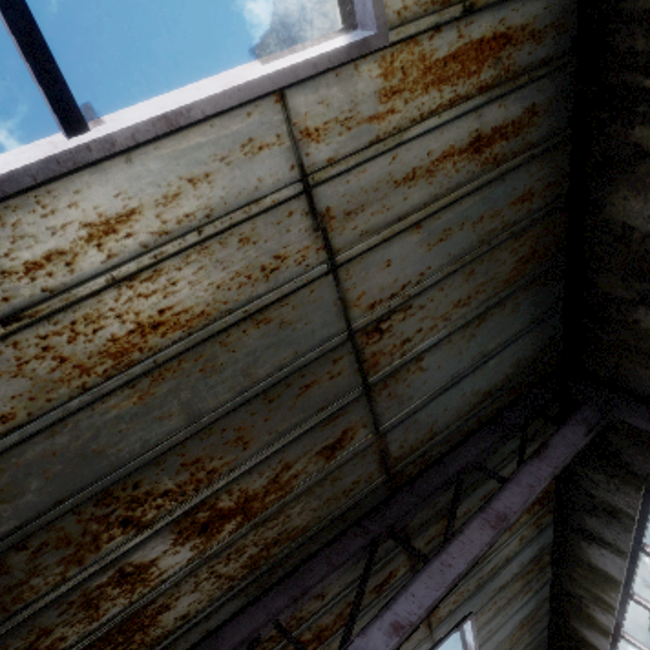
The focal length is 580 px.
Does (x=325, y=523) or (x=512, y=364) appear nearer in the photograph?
(x=325, y=523)

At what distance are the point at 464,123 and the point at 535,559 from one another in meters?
5.72

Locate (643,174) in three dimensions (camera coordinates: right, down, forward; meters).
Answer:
(2.17, -1.01, 3.94)

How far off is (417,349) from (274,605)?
2.15m

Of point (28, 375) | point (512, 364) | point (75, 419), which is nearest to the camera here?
point (28, 375)

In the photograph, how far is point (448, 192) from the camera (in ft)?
12.5

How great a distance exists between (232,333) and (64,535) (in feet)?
4.57

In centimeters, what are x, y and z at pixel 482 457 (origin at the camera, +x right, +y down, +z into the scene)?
(136, 113, 477)

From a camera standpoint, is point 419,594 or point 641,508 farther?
point 641,508

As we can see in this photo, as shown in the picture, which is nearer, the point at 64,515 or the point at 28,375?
the point at 28,375

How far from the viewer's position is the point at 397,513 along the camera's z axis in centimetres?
448

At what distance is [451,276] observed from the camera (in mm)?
4094

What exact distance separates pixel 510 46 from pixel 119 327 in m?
2.73

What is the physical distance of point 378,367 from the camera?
4.02 metres

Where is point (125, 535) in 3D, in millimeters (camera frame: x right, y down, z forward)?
(-1133, 1220, 3363)

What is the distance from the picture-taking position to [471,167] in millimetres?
3829

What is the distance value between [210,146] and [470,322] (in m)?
2.32

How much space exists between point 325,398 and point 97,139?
1.94 meters

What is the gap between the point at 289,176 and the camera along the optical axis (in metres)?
3.16

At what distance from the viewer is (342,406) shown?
3959 millimetres

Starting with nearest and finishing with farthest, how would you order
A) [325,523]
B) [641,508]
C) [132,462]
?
1. [132,462]
2. [325,523]
3. [641,508]

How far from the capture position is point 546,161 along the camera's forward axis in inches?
166

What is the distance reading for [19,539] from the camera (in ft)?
9.93
